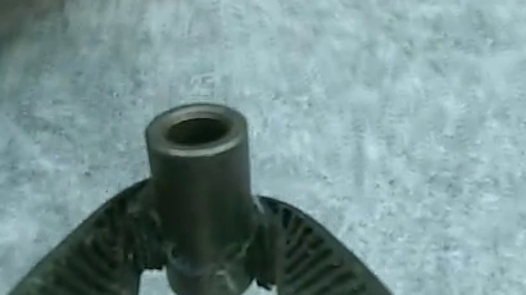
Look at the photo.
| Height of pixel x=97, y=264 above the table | 6.6 centimetres |
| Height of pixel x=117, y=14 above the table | 0.0 centimetres |
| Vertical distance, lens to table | 16.8 centimetres |
